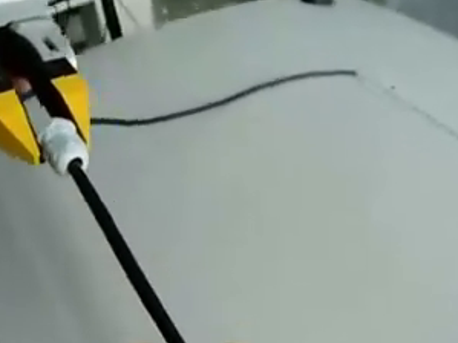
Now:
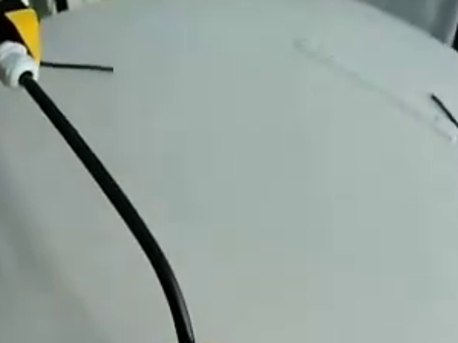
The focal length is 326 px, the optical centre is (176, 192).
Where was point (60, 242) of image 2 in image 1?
[122, 294]
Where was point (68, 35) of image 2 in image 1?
[124, 72]
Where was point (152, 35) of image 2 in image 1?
[209, 68]
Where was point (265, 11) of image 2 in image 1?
[320, 36]
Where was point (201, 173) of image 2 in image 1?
[264, 224]
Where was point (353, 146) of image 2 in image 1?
[413, 188]
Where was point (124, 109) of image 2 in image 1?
[185, 152]
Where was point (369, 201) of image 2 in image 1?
[428, 249]
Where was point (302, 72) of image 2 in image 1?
[362, 106]
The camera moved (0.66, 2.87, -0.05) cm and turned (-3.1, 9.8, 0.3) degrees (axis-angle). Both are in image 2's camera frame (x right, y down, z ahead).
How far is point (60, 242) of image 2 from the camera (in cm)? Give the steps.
Same point in image 1: (122, 294)
Lens distortion: too large to triangulate
Depth ≈ 24.2 cm
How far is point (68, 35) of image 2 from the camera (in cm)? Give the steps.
Same point in image 1: (124, 72)
Lens distortion: too large to triangulate
Depth ≈ 50.7 cm
